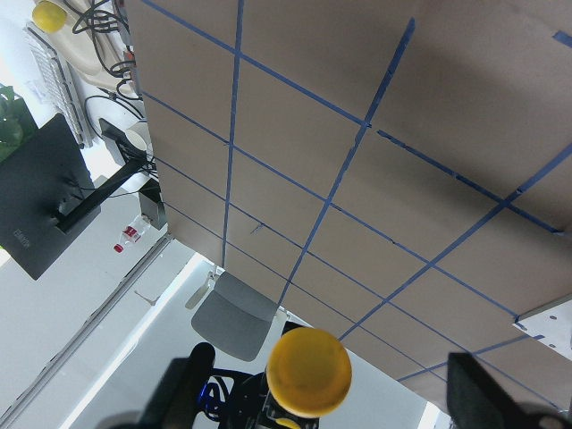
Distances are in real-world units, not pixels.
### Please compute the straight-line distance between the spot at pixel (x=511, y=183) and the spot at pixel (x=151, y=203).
About 46.1 in apart.

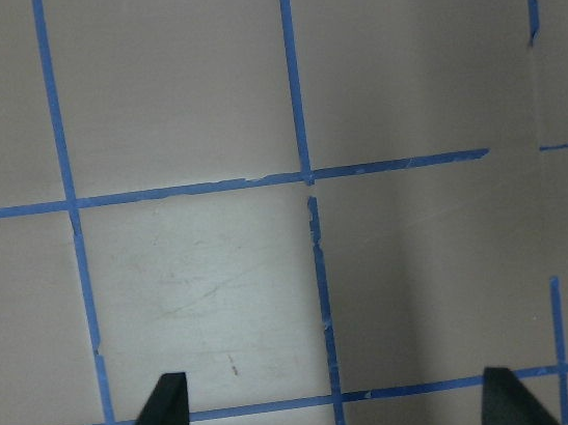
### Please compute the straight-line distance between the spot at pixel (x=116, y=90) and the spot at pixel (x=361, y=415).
About 16.6 in apart.

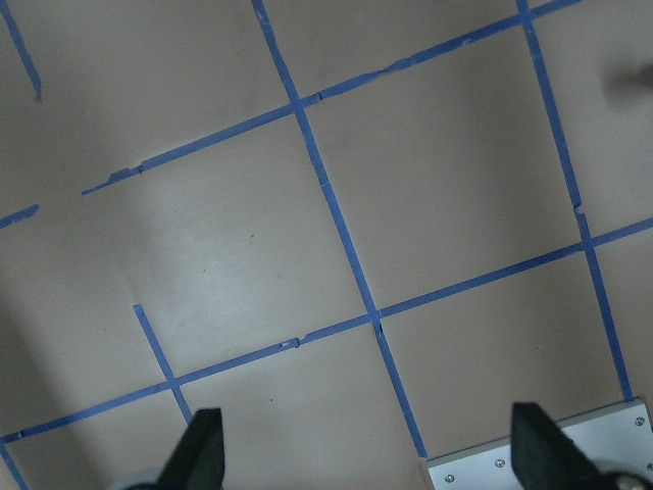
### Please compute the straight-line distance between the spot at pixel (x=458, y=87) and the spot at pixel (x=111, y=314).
About 17.7 in apart.

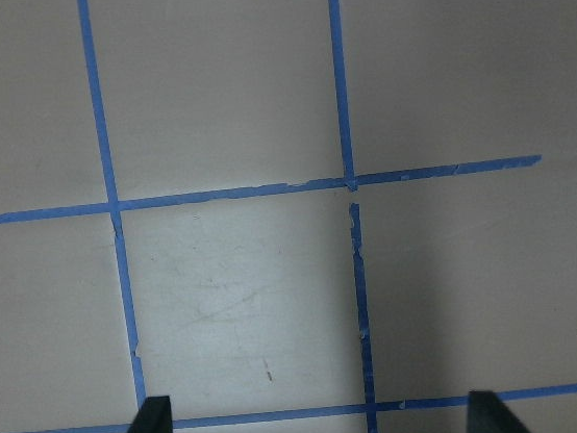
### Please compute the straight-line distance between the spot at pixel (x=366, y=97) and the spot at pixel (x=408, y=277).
About 7.3 in apart.

